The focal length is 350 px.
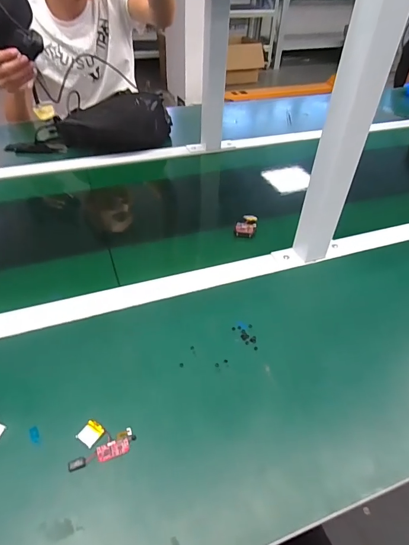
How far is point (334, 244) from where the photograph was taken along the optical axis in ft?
1.933

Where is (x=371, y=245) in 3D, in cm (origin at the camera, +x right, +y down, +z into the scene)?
(28.1, -4.5, 59.4)

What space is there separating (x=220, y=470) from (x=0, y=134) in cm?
93.0

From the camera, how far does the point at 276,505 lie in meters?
0.320

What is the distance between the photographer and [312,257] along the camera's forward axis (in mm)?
552

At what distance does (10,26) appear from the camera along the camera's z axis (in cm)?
73.7

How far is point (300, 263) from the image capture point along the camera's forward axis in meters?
0.558

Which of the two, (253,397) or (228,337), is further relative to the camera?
(228,337)

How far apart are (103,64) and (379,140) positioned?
50.50 inches

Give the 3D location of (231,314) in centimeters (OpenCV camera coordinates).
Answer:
(3.6, 5.6, 47.6)

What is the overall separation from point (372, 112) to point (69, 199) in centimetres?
82.8

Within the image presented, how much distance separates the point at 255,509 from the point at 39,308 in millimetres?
360

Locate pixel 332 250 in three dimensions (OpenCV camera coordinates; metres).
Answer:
(0.209, -0.035, 0.577)

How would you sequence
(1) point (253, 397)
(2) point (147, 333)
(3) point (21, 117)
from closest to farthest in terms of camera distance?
(1) point (253, 397), (2) point (147, 333), (3) point (21, 117)

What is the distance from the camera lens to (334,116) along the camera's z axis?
42.5 cm

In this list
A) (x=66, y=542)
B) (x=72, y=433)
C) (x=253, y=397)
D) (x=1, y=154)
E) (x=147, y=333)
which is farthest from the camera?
(x=1, y=154)

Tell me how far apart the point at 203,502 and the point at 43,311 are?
31.2 cm

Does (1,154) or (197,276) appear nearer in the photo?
(197,276)

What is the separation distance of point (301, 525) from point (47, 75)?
1.212 meters

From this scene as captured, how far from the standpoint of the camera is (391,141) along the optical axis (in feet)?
5.375

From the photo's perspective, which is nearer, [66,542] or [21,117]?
[66,542]

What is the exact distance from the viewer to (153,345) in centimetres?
43.4

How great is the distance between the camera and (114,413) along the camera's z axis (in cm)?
37.1
